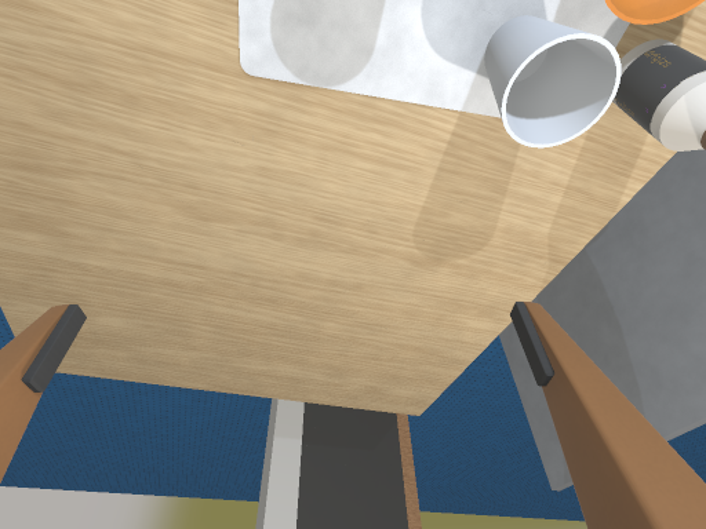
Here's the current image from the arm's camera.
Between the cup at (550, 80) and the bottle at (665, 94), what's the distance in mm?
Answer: 82
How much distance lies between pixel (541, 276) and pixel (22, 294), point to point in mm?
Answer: 715
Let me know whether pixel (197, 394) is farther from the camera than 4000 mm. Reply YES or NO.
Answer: NO
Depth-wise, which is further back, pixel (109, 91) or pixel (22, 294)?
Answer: pixel (22, 294)
